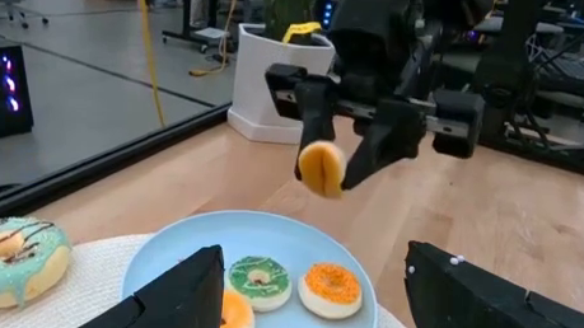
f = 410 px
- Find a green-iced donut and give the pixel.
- (x=260, y=281)
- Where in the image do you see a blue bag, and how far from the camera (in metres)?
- The camera can't see the blue bag from here.
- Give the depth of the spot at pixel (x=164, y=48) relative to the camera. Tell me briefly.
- Its depth is about 4.24 m.
